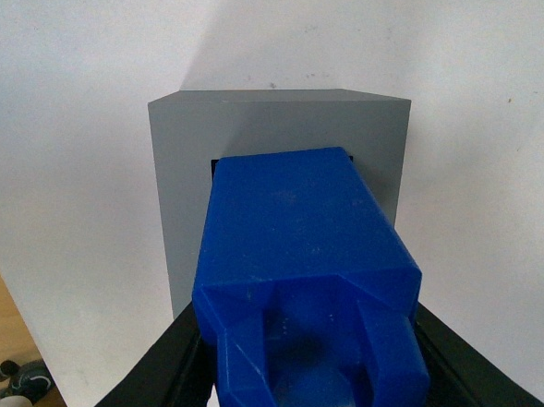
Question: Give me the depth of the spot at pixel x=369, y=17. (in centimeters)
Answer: 19.3 cm.

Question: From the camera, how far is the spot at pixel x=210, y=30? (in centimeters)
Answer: 18.7 cm.

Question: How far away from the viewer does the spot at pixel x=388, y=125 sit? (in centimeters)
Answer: 12.7 cm.

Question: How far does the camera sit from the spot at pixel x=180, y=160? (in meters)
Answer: 0.124 m.

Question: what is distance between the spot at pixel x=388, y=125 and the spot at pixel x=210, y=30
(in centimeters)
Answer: 11.1 cm.

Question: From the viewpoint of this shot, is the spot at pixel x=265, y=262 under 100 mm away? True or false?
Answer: True.

